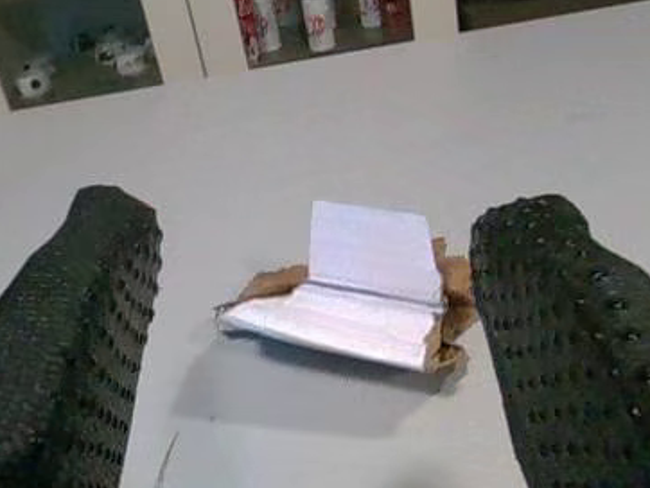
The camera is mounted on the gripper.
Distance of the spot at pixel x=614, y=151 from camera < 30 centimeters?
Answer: no
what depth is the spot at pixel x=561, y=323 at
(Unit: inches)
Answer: about 3 inches
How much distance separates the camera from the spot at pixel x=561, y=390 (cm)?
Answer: about 8 centimeters
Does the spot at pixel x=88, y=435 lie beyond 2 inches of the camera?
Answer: yes
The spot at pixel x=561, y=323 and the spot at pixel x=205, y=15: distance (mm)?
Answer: about 941 millimeters
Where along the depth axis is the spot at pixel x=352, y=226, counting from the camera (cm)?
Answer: about 29 centimeters
